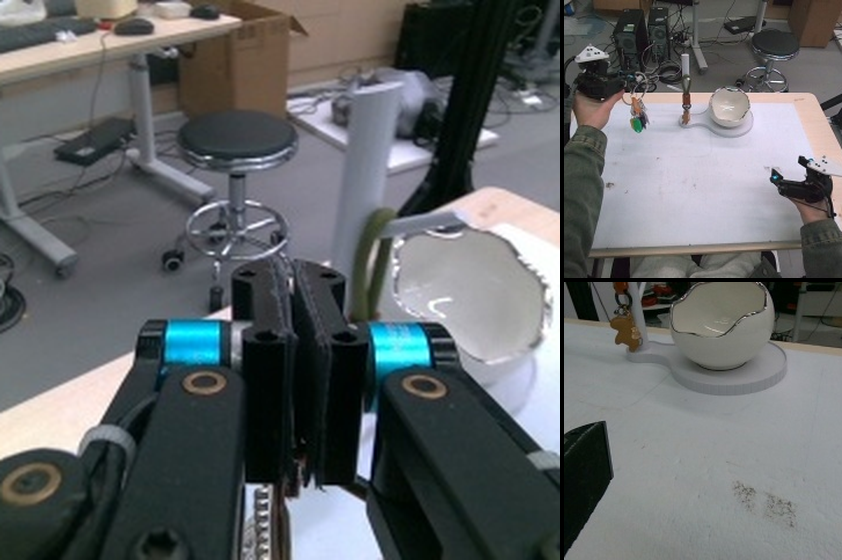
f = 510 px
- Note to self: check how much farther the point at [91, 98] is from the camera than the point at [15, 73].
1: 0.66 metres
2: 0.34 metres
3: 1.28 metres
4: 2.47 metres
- 1
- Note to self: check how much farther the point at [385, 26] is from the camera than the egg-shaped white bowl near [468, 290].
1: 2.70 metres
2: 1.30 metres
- 1
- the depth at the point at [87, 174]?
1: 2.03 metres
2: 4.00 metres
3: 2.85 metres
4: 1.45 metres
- 1
